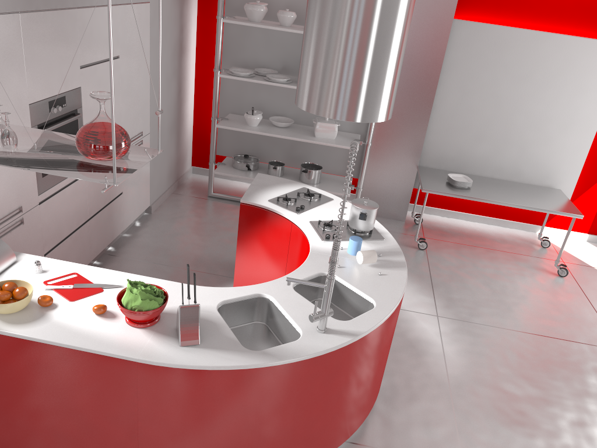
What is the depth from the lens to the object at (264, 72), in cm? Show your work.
Edge pixels: (254, 70), (277, 73)
Actual size across the view ≈ 24.9 cm
Apparent size = sqrt((277 - 254)^2 + (73 - 70)^2) = 23 px
Focal length ≈ 520 px
Depth = focal length * actual size / apparent size = 520 * 24.9 / 23 = 563.0 cm
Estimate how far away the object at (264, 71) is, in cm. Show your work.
Edge pixels: (254, 70), (277, 73)
Actual size across the view ≈ 24.3 cm
Apparent size = sqrt((277 - 254)^2 + (73 - 70)^2) = 23 px
Depth = focal length * actual size / apparent size = 520 * 24.3 / 23 = 549.4 cm
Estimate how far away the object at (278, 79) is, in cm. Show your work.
Edge pixels: (265, 76), (292, 81)
Actual size across the view ≈ 26.9 cm
Apparent size = sqrt((292 - 265)^2 + (81 - 76)^2) = 27 px
Depth = focal length * actual size / apparent size = 520 * 26.9 / 27 = 518.1 cm
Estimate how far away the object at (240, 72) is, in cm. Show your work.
Edge pixels: (228, 70), (254, 74)
Actual size across the view ≈ 26.0 cm
Apparent size = sqrt((254 - 228)^2 + (74 - 70)^2) = 26 px
Depth = focal length * actual size / apparent size = 520 * 26.0 / 26 = 520.0 cm
